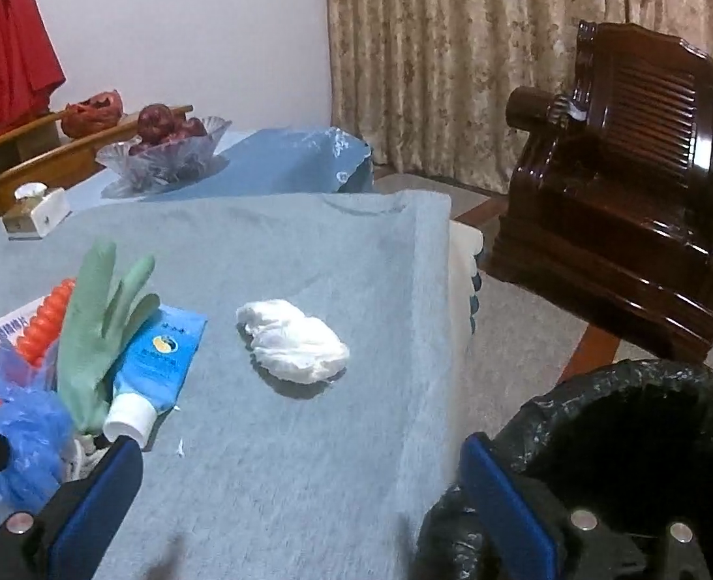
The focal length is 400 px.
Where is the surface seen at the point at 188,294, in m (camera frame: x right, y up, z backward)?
(-0.149, -0.002, -0.337)

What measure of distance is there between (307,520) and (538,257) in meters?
1.18

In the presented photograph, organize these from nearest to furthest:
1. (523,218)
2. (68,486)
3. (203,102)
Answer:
(68,486) → (523,218) → (203,102)

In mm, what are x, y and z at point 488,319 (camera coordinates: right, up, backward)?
(389, -81, -1129)

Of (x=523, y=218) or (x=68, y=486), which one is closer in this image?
(x=68, y=486)

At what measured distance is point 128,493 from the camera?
0.08m

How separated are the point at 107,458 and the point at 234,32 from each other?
2257mm

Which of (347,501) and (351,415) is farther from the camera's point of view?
(351,415)

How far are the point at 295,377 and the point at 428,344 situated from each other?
0.08 m

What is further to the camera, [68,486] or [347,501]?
[347,501]

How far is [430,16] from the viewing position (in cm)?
177.1

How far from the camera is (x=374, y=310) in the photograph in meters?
0.30

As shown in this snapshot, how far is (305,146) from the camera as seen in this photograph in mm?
821

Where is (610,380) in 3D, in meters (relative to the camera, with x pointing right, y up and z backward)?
(0.155, -0.049, -0.201)

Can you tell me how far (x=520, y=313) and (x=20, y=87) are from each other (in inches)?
68.88

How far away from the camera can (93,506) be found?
0.215 ft

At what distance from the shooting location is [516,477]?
8.5cm

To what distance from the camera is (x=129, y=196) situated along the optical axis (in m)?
0.63

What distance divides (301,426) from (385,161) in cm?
235.6

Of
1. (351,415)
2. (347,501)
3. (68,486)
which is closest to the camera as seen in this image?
(68,486)

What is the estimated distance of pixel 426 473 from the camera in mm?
176

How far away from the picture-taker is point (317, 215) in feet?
1.45

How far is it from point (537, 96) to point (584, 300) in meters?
0.63
